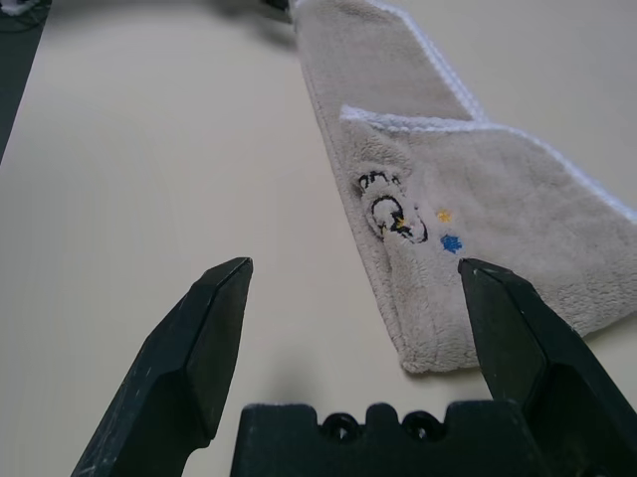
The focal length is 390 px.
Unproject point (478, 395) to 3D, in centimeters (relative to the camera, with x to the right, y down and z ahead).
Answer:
(6.9, 6.5, 16.5)

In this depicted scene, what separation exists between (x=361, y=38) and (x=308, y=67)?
0.246ft

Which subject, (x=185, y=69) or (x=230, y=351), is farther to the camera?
(x=185, y=69)

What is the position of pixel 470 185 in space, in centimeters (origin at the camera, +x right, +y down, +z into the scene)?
(9.4, -3.3, 23.5)

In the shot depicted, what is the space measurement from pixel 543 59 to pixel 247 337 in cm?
38.4

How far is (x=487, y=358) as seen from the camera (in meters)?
0.10

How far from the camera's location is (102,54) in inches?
11.49

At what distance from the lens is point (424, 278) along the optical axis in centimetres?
18.8

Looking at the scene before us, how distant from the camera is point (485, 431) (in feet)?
0.20

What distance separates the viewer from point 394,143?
0.25 metres

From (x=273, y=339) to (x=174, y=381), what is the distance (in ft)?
0.31

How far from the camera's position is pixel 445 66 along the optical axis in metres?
0.33

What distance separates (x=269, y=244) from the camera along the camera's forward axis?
7.87 inches

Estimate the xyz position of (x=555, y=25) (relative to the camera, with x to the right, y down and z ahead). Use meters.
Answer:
(0.265, -0.235, 0.425)

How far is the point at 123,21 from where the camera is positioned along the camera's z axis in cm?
32.7

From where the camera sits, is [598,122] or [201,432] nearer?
[201,432]

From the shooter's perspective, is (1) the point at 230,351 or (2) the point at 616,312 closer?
(1) the point at 230,351

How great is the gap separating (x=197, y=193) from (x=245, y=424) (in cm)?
17.1

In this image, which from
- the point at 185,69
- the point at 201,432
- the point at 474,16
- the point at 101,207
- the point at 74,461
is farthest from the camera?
the point at 474,16

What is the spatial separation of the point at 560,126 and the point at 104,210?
1.056 feet

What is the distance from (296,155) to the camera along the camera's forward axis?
9.61 inches

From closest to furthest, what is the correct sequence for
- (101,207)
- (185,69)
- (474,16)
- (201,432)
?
(201,432) → (101,207) → (185,69) → (474,16)

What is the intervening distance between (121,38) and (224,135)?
0.484ft
